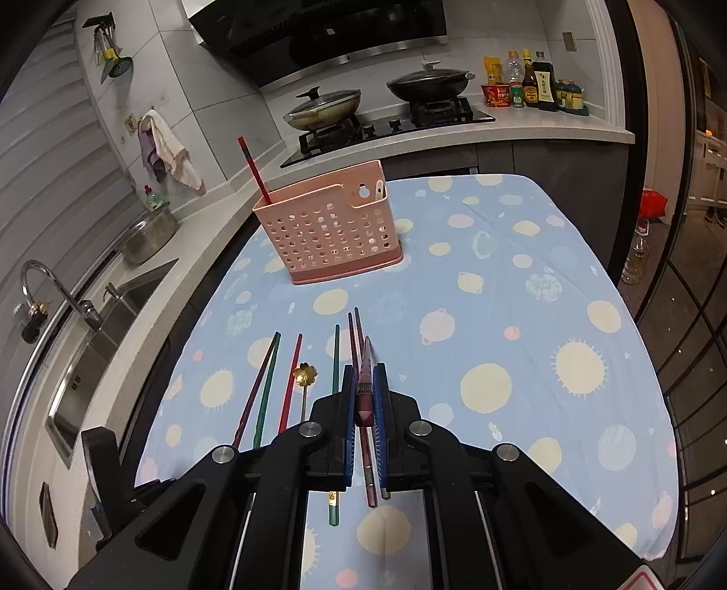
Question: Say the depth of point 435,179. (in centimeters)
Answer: 54.1

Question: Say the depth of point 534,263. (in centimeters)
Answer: 33.5

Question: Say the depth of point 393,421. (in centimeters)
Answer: 8.0

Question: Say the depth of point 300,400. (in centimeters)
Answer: 29.8

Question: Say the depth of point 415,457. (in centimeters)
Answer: 6.9

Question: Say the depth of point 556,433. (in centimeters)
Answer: 19.0

